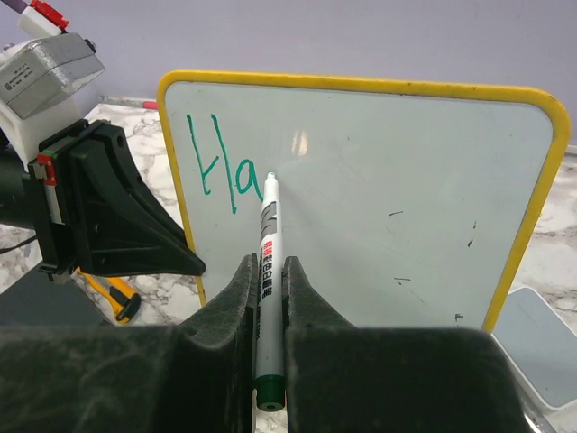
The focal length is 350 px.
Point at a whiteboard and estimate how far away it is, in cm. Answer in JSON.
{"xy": [416, 184], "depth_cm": 18.3}
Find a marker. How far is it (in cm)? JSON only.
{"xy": [269, 383], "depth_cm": 9.0}
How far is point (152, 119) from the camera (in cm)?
69.8
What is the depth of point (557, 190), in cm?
45.0
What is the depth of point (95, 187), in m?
0.220
